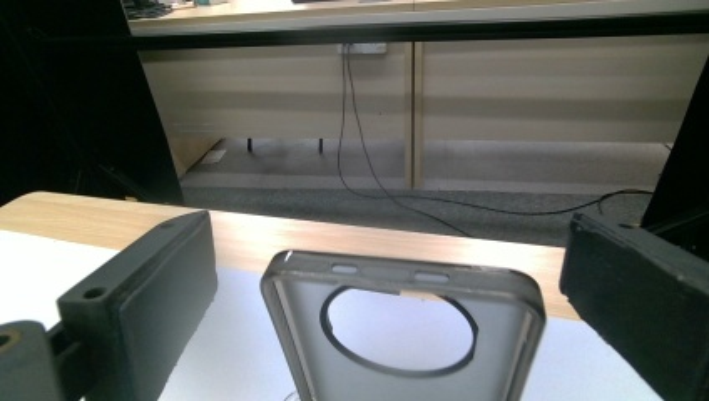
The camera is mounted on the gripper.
Guess how far the spot at pixel (383, 234) is from the lens. A rough figure will do. Reply in plain English.
Answer:
Roughly 39 cm.
Which is more close to camera, the spot at pixel (448, 319) or the spot at pixel (350, 281)? Reply in plain English.
Answer:
Looks like the spot at pixel (350, 281).
What distance separates the spot at pixel (276, 192) from the camera? A rough figure will do. Reply in plain English.
Answer:
Estimated at 171 cm.
Does the spot at pixel (455, 348) fall at a range of less than 14 cm from the camera?
Answer:
No.
14 cm: is the spot at pixel (234, 346) farther than that from the camera?
Answer:
Yes.
Report the depth value at the spot at pixel (151, 121). A rough figure will do. Reply in plain English.
Answer:
Maybe 120 cm.
